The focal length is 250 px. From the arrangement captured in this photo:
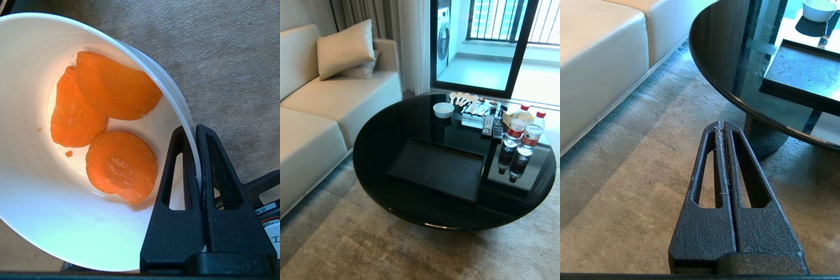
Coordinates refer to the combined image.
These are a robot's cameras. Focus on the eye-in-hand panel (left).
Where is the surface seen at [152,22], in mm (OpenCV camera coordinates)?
(35, -326, 696)

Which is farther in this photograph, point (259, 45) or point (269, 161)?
point (269, 161)

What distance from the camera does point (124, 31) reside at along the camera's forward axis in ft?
2.368

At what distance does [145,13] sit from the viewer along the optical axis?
27.24 inches

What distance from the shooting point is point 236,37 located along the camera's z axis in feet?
2.168

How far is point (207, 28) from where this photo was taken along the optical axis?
669mm

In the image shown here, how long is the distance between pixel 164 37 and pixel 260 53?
0.893ft

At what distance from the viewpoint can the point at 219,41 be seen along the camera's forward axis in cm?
67.6

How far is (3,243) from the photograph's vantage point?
1144 millimetres

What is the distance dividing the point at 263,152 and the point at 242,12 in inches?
16.59

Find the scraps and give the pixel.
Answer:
(80,122)

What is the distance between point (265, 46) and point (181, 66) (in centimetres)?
24.0

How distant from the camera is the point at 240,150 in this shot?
0.777 m

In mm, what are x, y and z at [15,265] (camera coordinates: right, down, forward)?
(-545, 557, 1181)

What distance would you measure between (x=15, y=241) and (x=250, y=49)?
3.831 ft

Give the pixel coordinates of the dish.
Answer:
(2, 155)

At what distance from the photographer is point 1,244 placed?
3.774 ft
